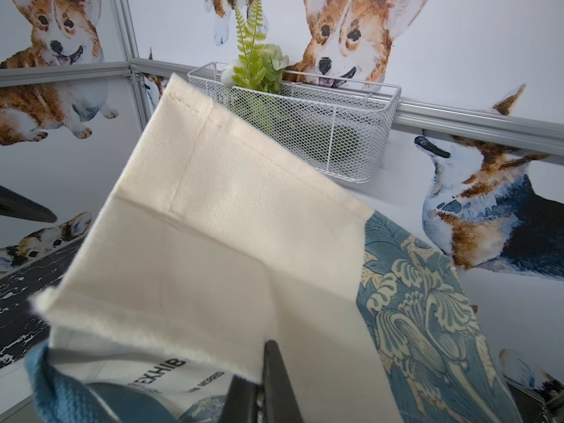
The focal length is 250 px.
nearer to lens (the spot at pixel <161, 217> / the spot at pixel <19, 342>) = the spot at pixel <161, 217>
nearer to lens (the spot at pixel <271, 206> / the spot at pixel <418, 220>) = the spot at pixel <271, 206>
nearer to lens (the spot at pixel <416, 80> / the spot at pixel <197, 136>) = the spot at pixel <197, 136>
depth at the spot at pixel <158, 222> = 111 millimeters
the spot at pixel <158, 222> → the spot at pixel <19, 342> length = 646 millimeters
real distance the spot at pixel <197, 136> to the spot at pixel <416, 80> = 417 millimeters
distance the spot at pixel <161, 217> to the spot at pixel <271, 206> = 62 millimeters
